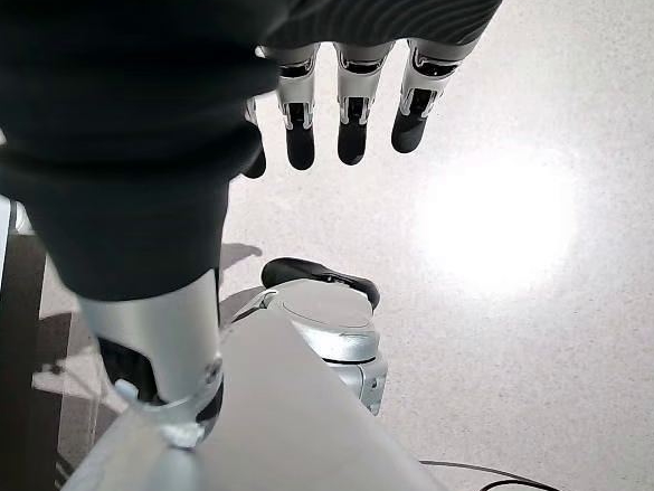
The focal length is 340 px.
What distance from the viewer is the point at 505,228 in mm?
589

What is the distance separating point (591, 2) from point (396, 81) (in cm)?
34.3

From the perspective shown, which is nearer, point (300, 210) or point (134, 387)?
point (134, 387)

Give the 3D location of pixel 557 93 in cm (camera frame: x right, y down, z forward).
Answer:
(39.1, -25.9, 57.6)

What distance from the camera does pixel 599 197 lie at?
1.872ft

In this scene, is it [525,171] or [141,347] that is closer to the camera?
[141,347]

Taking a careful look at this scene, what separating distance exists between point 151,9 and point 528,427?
0.72 metres

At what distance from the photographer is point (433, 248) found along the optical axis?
606 mm

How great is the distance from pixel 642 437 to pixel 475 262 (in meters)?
0.38

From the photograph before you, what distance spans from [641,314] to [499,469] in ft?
1.14

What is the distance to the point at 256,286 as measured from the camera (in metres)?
0.66

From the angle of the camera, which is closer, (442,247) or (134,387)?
(134,387)

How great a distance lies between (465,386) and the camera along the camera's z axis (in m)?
0.59

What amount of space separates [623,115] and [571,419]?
0.51 meters

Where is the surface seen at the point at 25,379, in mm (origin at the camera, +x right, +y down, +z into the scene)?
(-534, 237, 620)

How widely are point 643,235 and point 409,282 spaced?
1.277 ft

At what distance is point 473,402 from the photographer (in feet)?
1.94

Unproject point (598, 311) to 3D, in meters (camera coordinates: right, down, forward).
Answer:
(0.450, 0.109, 0.565)

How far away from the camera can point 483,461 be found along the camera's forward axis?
58.6cm

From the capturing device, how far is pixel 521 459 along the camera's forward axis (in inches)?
22.70

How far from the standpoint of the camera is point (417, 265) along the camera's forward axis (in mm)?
609
